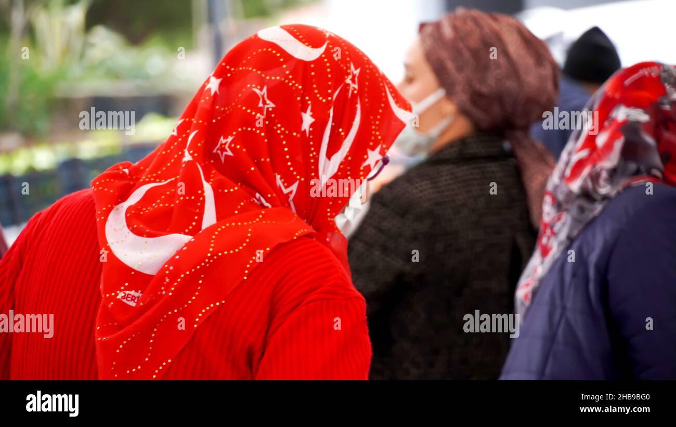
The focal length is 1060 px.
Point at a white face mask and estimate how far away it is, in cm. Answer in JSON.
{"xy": [417, 138], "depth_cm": 207.3}
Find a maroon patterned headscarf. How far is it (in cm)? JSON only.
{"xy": [497, 83], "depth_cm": 201.1}
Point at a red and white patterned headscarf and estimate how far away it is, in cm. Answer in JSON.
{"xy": [233, 187], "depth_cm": 138.1}
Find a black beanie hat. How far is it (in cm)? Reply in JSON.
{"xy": [592, 57], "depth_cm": 299.1}
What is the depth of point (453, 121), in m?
2.05
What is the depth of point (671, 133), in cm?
169.8
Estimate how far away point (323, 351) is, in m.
1.34
